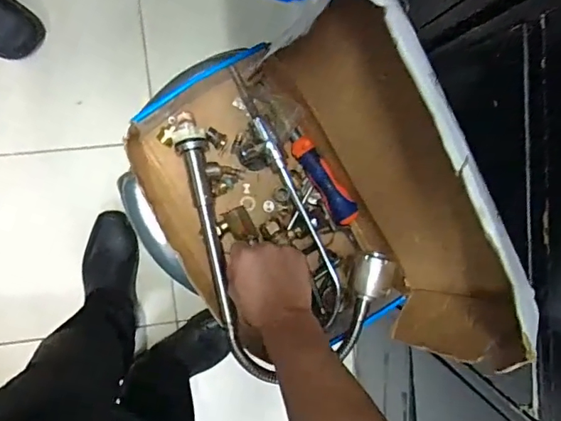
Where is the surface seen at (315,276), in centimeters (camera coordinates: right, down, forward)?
(4.4, 8.4, 61.2)

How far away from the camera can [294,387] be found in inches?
16.98

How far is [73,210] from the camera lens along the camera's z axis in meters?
1.034

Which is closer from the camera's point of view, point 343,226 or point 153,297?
point 343,226

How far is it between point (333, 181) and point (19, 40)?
0.728 m

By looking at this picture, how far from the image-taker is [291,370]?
1.455ft

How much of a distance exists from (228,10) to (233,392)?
95.2cm

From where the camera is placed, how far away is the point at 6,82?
96.6cm

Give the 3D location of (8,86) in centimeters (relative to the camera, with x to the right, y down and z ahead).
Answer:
(-54.8, -25.0, 96.8)

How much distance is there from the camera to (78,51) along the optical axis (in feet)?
3.237

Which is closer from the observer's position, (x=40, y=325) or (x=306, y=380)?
(x=306, y=380)

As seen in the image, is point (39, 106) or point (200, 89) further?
point (39, 106)

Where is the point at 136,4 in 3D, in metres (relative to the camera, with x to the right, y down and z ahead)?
(-0.293, -0.418, 0.979)

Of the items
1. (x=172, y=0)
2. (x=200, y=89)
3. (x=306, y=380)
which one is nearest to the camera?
(x=306, y=380)

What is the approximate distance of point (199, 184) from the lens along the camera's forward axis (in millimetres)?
558

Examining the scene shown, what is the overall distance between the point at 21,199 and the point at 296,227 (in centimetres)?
69.9

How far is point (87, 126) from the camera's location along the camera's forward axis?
101.1cm

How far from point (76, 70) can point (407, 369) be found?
853 mm

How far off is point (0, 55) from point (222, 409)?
0.992 metres

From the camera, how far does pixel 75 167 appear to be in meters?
1.022

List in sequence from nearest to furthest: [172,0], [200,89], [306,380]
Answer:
[306,380] < [200,89] < [172,0]

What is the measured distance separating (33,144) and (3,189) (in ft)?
0.365

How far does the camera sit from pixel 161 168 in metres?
0.574
